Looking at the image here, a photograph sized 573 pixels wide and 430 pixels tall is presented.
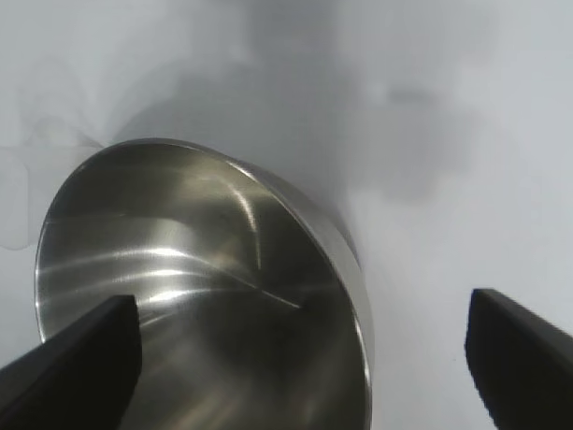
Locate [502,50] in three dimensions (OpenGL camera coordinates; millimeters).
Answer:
(113, 86, -250)

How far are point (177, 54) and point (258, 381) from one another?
22.5 centimetres

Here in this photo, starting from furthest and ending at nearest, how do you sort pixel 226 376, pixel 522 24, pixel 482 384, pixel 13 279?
pixel 13 279 > pixel 226 376 > pixel 522 24 > pixel 482 384

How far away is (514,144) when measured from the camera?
0.251 meters

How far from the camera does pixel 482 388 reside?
0.114m

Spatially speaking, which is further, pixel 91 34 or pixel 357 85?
pixel 91 34

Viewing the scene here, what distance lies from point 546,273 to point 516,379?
17.6 cm

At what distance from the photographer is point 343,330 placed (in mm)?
285

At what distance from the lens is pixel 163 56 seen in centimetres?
33.8

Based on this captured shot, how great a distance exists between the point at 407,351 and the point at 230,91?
0.653 ft

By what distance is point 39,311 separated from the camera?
269 millimetres

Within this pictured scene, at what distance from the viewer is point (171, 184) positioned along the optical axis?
0.287m

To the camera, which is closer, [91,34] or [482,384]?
[482,384]

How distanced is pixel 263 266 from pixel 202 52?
15.0 centimetres

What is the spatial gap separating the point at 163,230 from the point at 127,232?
23 mm

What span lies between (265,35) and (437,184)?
144 millimetres

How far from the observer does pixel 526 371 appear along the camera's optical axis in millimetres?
95

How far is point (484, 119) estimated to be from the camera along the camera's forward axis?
0.256 metres

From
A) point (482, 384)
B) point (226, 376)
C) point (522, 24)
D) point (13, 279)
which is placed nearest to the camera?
point (482, 384)

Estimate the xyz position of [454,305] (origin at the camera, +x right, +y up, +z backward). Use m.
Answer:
(0.095, -0.051, -0.271)

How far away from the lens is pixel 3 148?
41.3 cm

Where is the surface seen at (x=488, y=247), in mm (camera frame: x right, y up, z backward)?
(110, -18, -261)

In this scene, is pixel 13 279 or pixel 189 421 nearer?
pixel 189 421
